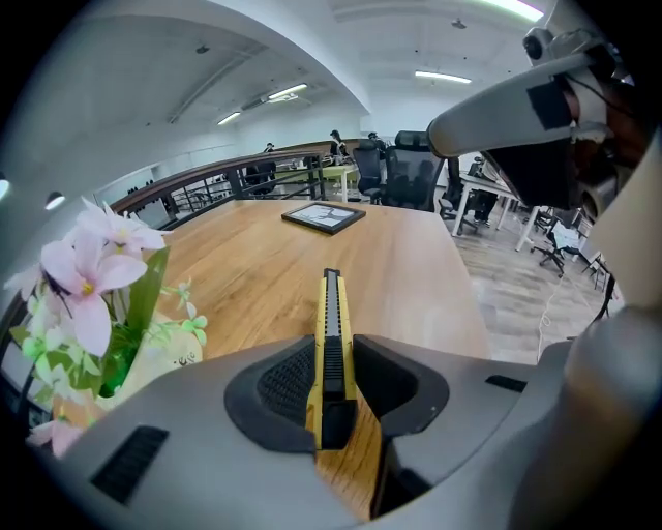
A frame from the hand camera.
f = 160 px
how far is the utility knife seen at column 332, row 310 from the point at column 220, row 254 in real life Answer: 13.0 inches
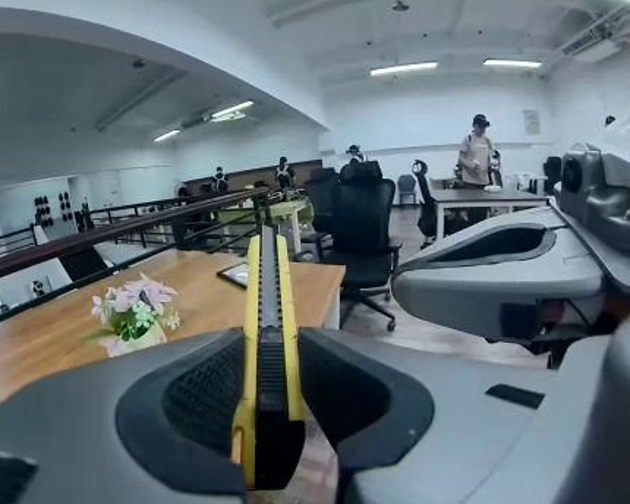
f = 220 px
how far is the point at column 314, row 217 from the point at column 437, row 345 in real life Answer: 72.2 inches
